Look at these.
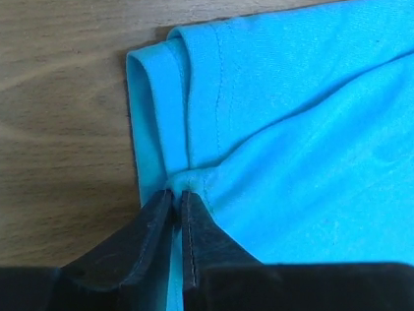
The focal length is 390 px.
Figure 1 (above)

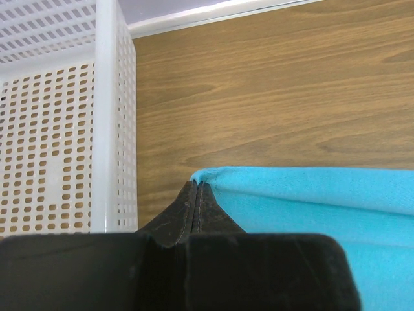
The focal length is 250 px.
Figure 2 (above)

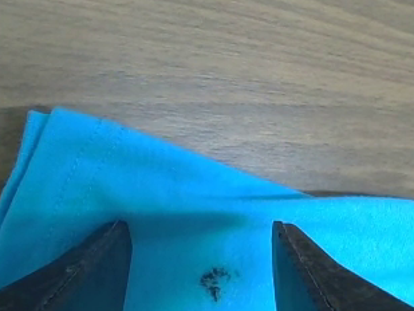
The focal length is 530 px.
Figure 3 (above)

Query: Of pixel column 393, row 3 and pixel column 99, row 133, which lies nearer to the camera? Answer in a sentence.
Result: It's pixel column 99, row 133.
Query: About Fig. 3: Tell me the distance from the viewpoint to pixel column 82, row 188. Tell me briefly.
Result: Estimated at 5.7 inches.
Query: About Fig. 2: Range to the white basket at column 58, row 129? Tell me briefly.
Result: Estimated at 10.6 inches.
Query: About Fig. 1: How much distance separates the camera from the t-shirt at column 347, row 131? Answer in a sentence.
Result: The t-shirt at column 347, row 131 sits about 6.9 inches away.
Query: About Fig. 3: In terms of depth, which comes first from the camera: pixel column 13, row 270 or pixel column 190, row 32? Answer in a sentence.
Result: It looks like pixel column 13, row 270 is nearer.
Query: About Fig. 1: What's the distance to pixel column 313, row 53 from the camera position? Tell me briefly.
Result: 6.1 inches or so.
